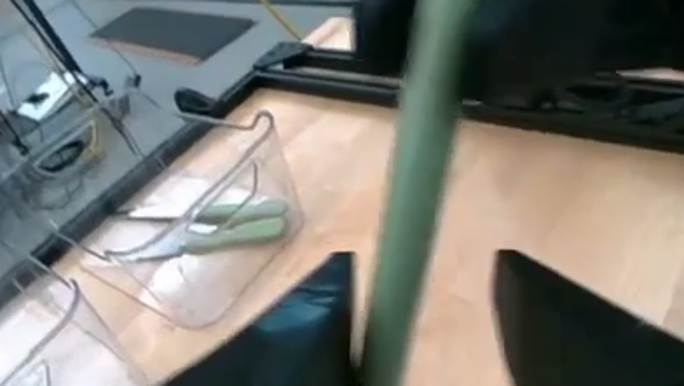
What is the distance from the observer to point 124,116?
2.86m

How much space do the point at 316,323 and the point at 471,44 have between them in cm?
4.4

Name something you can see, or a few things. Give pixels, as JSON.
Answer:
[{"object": "handle", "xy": [409, 196]}]

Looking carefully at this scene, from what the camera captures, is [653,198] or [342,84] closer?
[653,198]

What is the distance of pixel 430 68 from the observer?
0.08 metres

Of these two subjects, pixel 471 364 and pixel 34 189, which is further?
pixel 34 189

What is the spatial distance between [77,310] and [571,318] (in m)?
0.54

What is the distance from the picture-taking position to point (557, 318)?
0.248 ft

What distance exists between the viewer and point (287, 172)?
578 millimetres

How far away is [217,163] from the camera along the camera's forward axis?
2.153 ft

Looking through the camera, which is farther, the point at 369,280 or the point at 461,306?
the point at 369,280

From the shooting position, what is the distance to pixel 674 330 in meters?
0.34

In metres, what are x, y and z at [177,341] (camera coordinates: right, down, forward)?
(-0.135, 0.122, 0.473)

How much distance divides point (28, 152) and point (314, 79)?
2538 mm

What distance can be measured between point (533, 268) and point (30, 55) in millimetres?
4038

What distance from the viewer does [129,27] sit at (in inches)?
152.68

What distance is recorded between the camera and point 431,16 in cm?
8.0

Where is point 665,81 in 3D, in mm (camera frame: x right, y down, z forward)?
(297, -102, 499)
